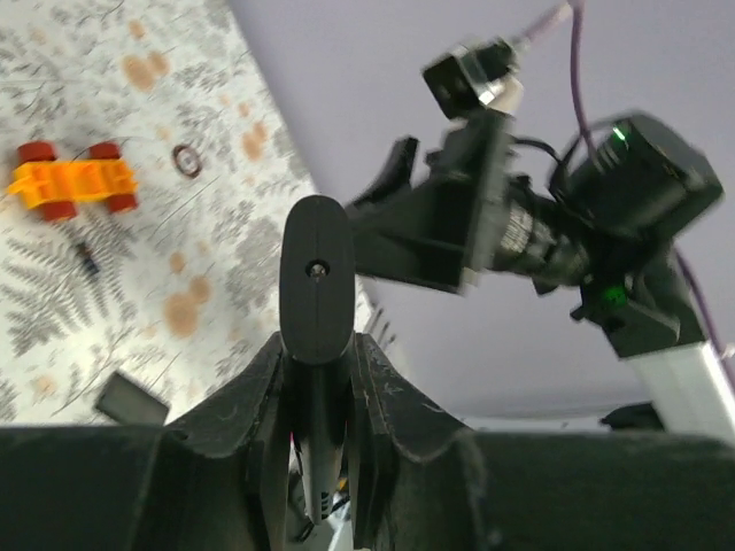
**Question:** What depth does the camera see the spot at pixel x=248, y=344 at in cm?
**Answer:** 57.5

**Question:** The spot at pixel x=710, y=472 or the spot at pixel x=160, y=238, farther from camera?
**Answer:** spot at pixel x=160, y=238

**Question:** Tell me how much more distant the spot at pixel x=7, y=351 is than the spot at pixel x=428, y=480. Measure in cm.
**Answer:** 29.8

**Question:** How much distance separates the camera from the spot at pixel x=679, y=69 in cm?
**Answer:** 61.1

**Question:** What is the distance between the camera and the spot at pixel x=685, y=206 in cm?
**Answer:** 30.1

